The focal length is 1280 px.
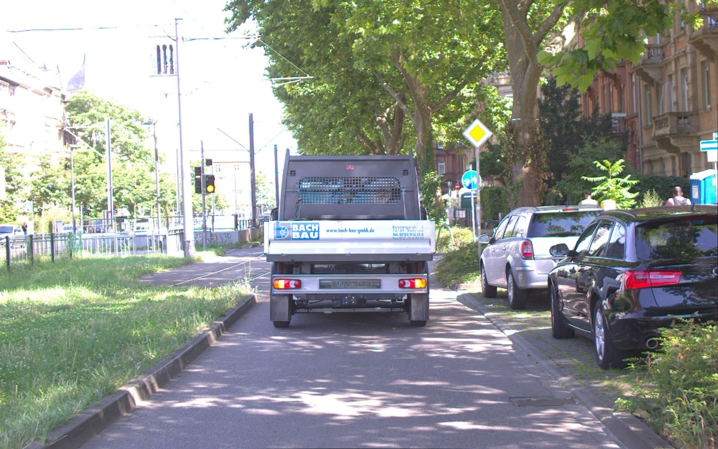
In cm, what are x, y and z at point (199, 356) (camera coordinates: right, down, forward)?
(-157, 136, 1283)

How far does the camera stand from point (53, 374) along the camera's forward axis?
466 inches

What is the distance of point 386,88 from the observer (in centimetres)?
5211

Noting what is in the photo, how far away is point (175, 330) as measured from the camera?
50.1ft

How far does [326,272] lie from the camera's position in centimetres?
1762

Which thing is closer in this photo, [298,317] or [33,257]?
[298,317]

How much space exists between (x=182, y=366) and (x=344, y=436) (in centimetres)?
343

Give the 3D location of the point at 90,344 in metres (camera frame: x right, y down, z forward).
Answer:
(-2.95, 1.37, 14.19)

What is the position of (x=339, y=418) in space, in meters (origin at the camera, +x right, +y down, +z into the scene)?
(-0.13, 1.48, 9.63)

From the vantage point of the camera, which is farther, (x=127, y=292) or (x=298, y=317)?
(x=127, y=292)

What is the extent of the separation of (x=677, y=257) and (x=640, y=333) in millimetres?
720

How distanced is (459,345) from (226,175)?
38145mm

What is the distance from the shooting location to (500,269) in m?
21.1

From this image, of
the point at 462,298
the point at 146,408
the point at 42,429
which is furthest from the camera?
the point at 462,298

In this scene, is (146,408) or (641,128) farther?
(641,128)

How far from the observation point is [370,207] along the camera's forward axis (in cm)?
1754

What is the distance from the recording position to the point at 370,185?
1757cm

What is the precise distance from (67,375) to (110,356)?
3.79 feet

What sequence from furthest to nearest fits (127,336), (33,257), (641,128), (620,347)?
(641,128) > (33,257) > (127,336) > (620,347)

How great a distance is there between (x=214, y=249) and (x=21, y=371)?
34.9 m

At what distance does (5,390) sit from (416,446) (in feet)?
13.4

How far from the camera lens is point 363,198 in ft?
57.5

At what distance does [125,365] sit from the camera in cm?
1231
